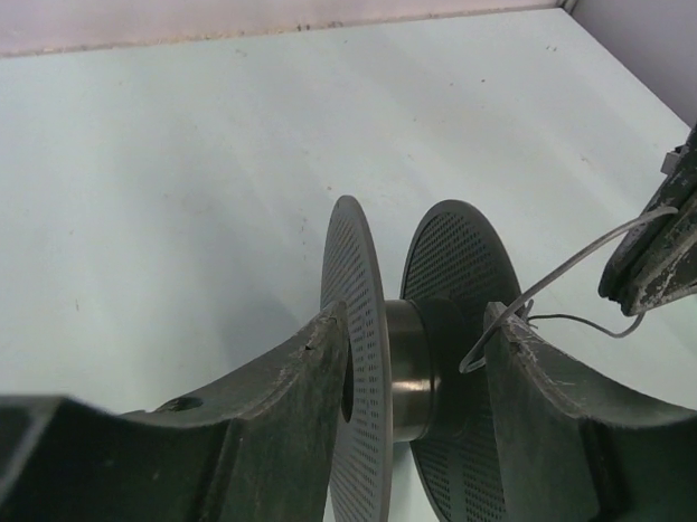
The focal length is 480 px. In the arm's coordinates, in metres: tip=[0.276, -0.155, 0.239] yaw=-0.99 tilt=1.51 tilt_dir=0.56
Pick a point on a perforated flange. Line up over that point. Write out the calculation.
Perforated flange: pixel (359, 483)
Spot straight below the gripper: (385, 373)
Gap right in the picture ≈ -0.001 m
Gap up in the picture ≈ -0.031 m
Picture right, in the arm's axes = (cos(yaw), sin(yaw)) = (cos(-0.99), sin(-0.99)) = (0.549, -0.836)
Picture up, in the arm's axes = (-sin(yaw), cos(yaw)) = (0.836, 0.549)
Move = gap right * picture right + gap up * picture up = -0.001 * (0.549, -0.836) + (-0.031) * (0.836, 0.549) = (-0.026, -0.016) m
Goal = tip + move = (0.276, -0.155) + (-0.026, -0.016) = (0.250, -0.171) m
Distance to move = sqrt((-0.026)^2 + (-0.016)^2) = 0.031 m
Lined up before moving (within 0.02 m)? 0.031 >= 0.02, so no
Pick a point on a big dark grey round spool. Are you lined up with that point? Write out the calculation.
Big dark grey round spool: pixel (458, 269)
Spot straight below the gripper: (385, 373)
Gap right in the picture ≈ 0.044 m
Gap up in the picture ≈ 0.076 m
Picture right, in the arm's axes = (cos(yaw), sin(yaw)) = (cos(-0.99), sin(-0.99)) = (0.549, -0.836)
Picture up, in the arm's axes = (-sin(yaw), cos(yaw)) = (0.836, 0.549)
Move = gap right * picture right + gap up * picture up = 0.044 * (0.549, -0.836) + 0.076 * (0.836, 0.549) = (0.088, 0.005) m
Goal = tip + move = (0.276, -0.155) + (0.088, 0.005) = (0.364, -0.150) m
Distance to move = sqrt(0.088^2 + 0.005^2) = 0.088 m
Lined up (within 0.02 m)? 0.088 >= 0.02, so no
